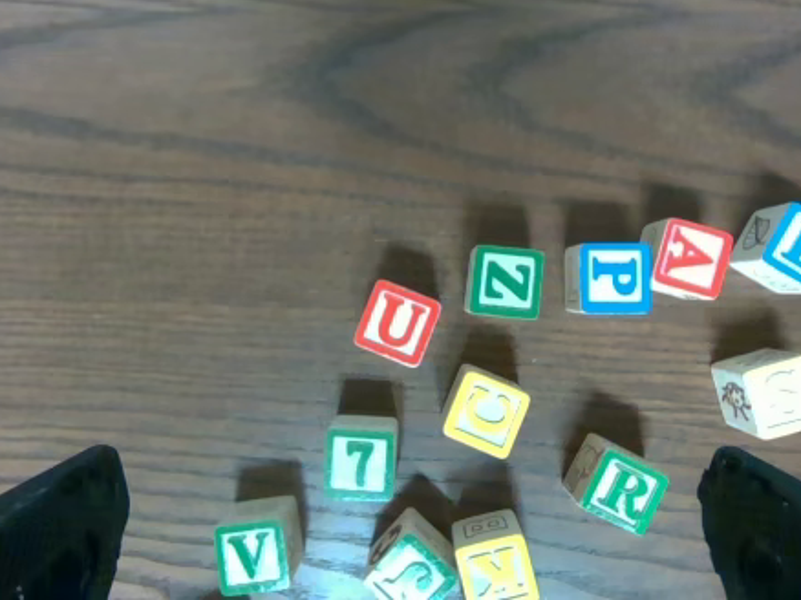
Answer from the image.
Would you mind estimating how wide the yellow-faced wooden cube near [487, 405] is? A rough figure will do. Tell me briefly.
The breadth of the yellow-faced wooden cube near [487, 405] is about 3 centimeters.
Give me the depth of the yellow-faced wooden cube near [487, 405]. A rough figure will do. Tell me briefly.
From the viewpoint of this photo, the yellow-faced wooden cube near [487, 405] is 25 centimeters away.
